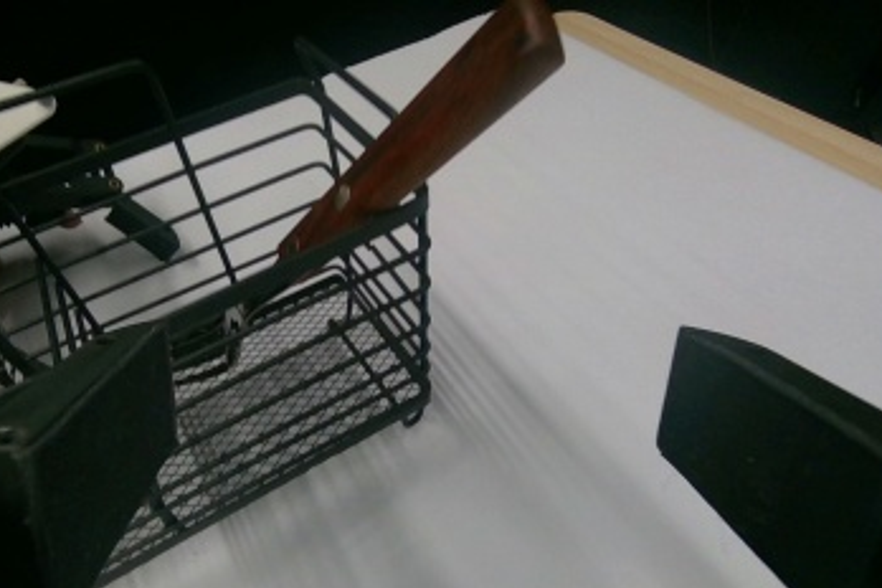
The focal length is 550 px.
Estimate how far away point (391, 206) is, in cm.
13.7
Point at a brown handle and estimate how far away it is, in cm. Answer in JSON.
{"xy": [510, 57], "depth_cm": 10.1}
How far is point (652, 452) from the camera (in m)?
0.22
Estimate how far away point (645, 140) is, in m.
0.35
